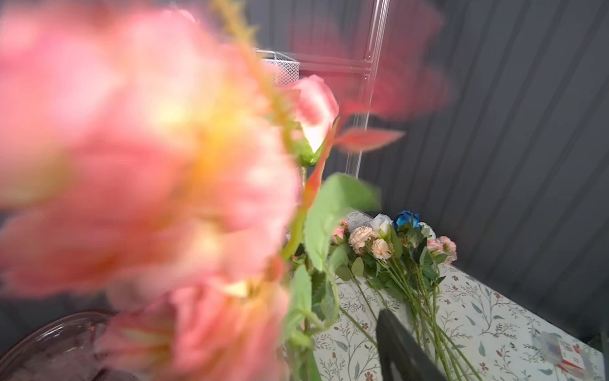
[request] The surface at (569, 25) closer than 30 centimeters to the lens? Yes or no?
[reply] no
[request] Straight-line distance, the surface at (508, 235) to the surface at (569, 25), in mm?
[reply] 433 millimeters
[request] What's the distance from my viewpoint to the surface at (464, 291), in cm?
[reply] 56.8 centimeters
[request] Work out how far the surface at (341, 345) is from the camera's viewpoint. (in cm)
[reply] 44.5 centimeters
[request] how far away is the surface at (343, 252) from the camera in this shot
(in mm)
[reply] 583 millimeters
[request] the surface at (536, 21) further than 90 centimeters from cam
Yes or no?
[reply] no
